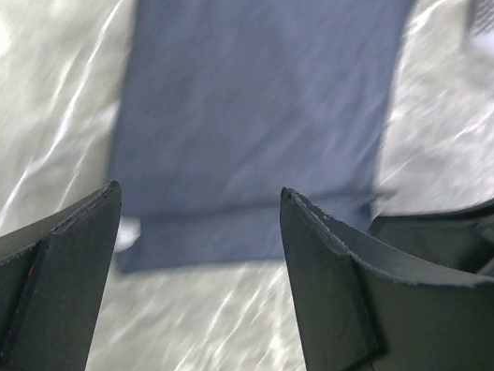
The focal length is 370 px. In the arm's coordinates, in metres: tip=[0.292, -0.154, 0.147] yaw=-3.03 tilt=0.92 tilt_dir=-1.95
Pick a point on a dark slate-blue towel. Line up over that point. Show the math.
Dark slate-blue towel: at (269, 23)
Going straight down, the gripper lands at: (107, 157)
Gap right in the image ~ 0.139 m
Gap up in the image ~ 0.110 m
Image right, in the arm's axes = (cos(yaw), sin(yaw)) = (cos(-3.03), sin(-3.03)) = (-0.994, -0.111)
Image up, in the arm's axes = (-sin(yaw), cos(yaw)) = (0.111, -0.994)
Move = gap right * image right + gap up * image up = 0.139 * (-0.994, -0.111) + 0.110 * (0.111, -0.994) = (-0.126, -0.125) m
Goal = tip + move = (0.292, -0.154) + (-0.126, -0.125) = (0.166, -0.279) m
Distance to move = sqrt((-0.126)**2 + (-0.125)**2) = 0.177 m
Already lined up (within 0.02 m)? 0.177 >= 0.02, so no
